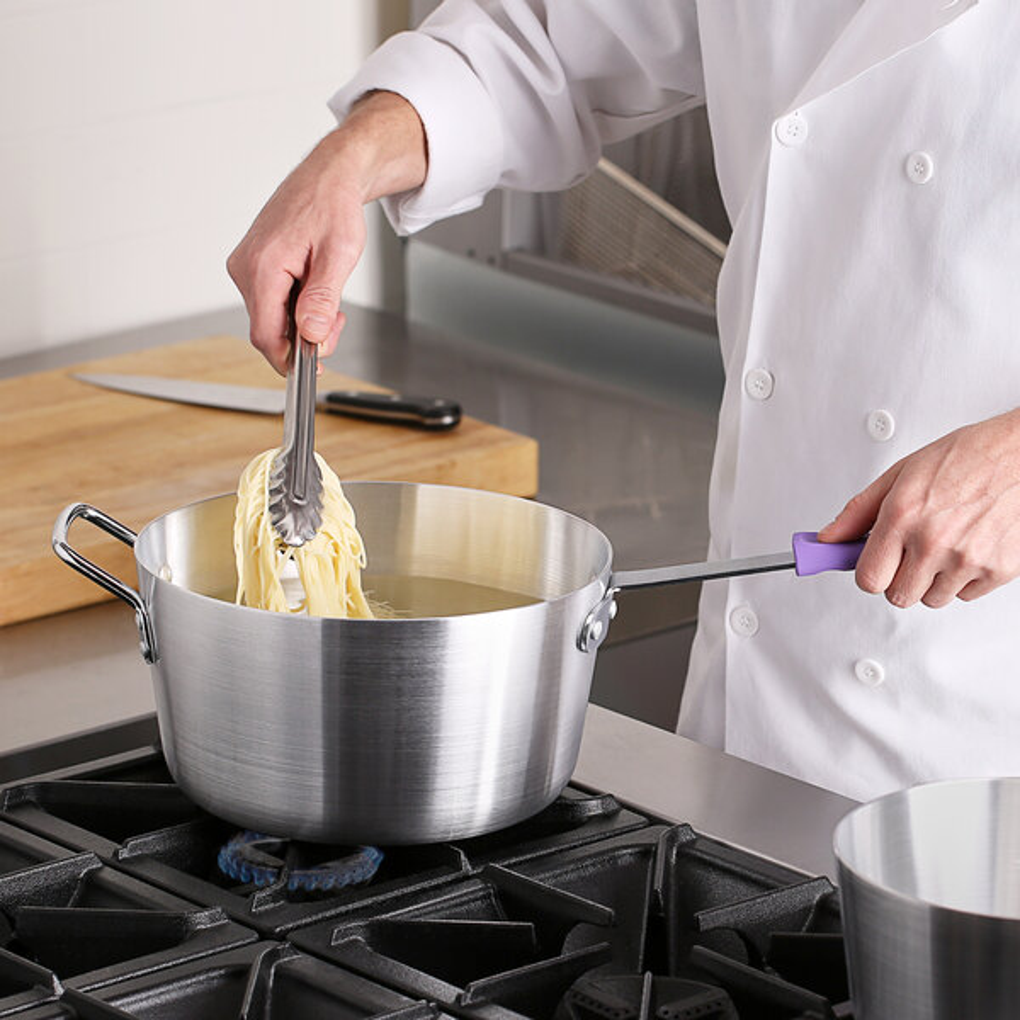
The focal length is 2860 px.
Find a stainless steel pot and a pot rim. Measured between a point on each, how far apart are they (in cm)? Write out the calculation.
Stainless steel pot: at (379, 675), depth ≈ 143.9 cm
Pot rim: at (393, 621), depth ≈ 142.3 cm
Offset in the image plane ≈ 2.9 cm
Depth offset = 143.9 - 142.3 = 1.6 cm
Distance = sqrt(offset in the image plane^2 + depth offset^2) = sqrt(2.9^2 + 1.6^2) = 3.3 cm
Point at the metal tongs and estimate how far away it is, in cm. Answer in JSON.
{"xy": [296, 451], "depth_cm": 159.9}
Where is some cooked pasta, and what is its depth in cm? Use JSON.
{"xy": [310, 560], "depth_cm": 160.4}
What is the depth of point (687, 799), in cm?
161.0
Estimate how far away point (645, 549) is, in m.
2.225
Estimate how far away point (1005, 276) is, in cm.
172.6
